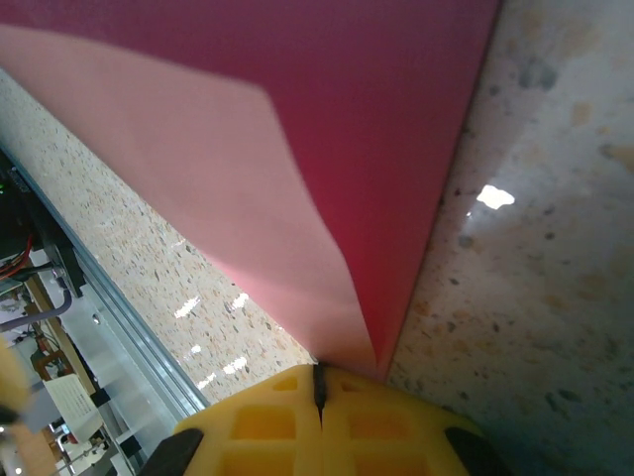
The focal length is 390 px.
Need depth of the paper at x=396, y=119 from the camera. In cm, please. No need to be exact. 5
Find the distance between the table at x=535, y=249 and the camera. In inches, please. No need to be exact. 2
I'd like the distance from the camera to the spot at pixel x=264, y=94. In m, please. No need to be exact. 0.06
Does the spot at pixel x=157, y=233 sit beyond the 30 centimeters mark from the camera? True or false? false
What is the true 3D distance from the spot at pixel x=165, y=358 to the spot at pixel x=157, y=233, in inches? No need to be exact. 4
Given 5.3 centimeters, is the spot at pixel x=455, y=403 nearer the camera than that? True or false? false
